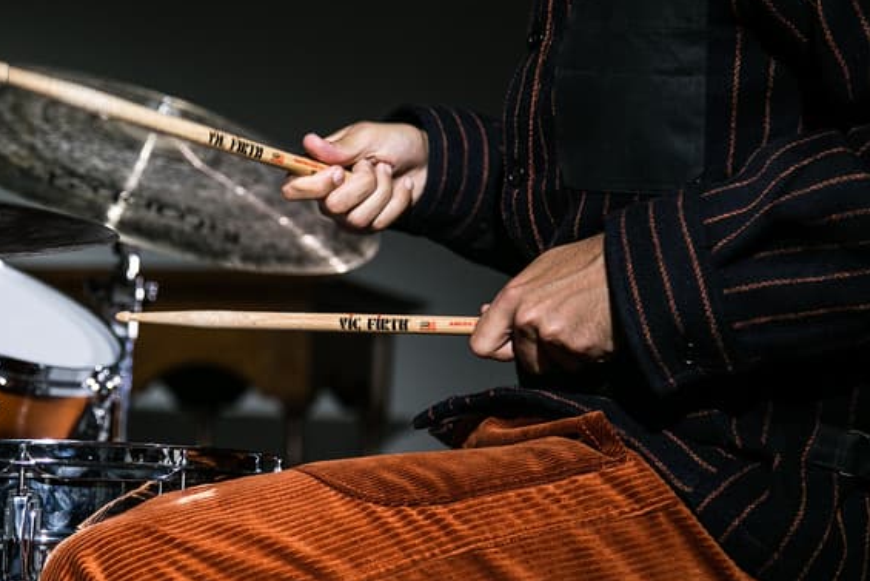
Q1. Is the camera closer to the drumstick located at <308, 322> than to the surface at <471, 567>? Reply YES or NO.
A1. NO

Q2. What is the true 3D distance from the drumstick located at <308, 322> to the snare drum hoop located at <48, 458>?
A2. ~0.28 m

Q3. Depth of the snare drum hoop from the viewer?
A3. ~1.57 m

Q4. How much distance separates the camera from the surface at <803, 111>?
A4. ~1.32 m

